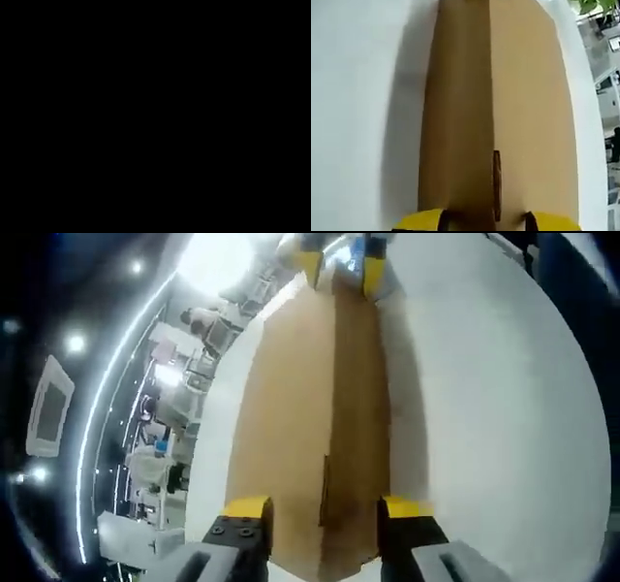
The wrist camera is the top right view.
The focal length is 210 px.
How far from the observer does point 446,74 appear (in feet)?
0.568

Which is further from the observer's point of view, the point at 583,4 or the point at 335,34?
the point at 583,4

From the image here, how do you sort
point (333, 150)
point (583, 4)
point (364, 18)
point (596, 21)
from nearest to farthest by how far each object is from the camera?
point (333, 150) < point (364, 18) < point (583, 4) < point (596, 21)

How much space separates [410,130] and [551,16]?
684 millimetres

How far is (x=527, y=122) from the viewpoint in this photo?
0.143m

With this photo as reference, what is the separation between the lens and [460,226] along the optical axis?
0.388 feet

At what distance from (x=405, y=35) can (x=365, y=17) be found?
0.165ft

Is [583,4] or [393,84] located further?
[583,4]

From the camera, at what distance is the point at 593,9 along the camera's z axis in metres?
0.576

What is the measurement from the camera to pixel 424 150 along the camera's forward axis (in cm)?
17.8

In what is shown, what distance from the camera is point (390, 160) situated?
0.169 meters

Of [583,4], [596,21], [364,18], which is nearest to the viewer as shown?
[364,18]

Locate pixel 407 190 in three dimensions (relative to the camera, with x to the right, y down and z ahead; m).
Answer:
(-0.053, 0.068, 0.172)

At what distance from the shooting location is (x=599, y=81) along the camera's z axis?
3.146 feet

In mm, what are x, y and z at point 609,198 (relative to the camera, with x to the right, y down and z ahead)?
(1716, 997, 1883)

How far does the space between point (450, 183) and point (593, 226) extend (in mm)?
681

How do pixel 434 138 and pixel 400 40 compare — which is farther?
pixel 400 40

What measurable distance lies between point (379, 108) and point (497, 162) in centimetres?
11.7

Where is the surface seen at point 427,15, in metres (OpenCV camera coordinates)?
(-0.049, -0.125, 0.232)

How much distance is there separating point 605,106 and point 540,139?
325.5 cm

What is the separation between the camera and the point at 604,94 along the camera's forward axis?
268.6 centimetres

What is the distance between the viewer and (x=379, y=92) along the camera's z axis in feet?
0.578

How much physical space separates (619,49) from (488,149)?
19.440 feet
